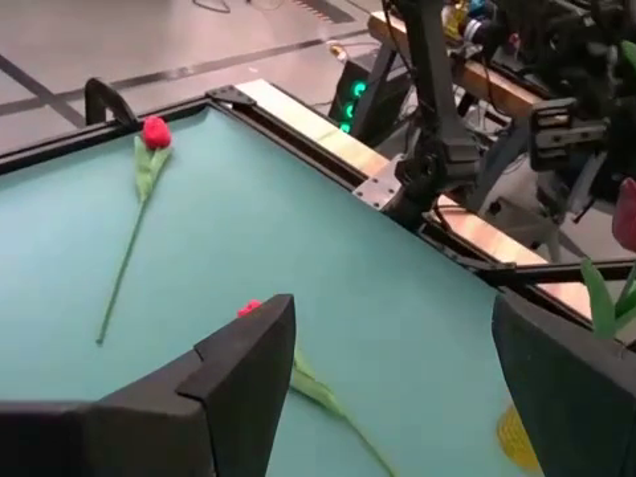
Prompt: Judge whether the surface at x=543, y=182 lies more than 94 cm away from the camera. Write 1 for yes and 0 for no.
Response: 1

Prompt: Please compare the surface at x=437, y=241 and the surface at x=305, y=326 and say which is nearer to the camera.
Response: the surface at x=305, y=326

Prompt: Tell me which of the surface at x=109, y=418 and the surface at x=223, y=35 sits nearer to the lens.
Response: the surface at x=109, y=418

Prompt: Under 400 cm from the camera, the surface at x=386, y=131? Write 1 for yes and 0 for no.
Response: 1

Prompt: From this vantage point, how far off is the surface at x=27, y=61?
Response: approximately 224 cm

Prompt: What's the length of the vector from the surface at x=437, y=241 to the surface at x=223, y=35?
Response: approximately 304 cm

